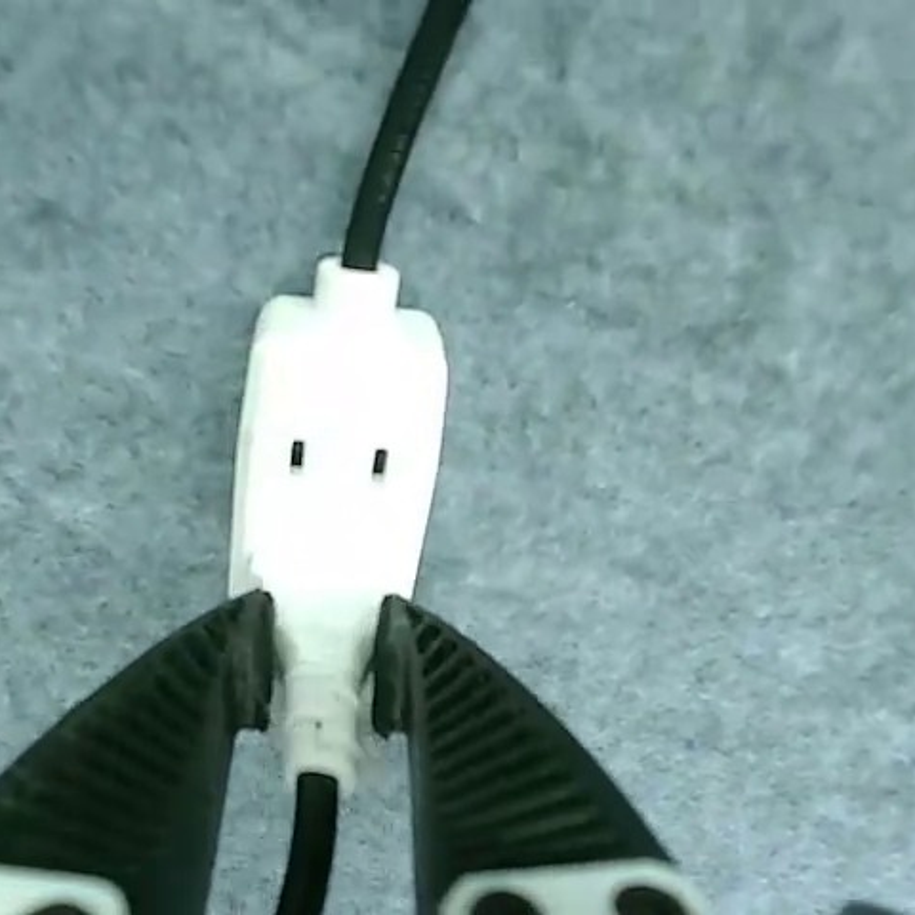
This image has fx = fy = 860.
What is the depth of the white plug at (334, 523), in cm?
12.5
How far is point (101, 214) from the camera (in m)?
0.125
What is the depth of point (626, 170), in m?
0.119
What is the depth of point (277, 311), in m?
0.119
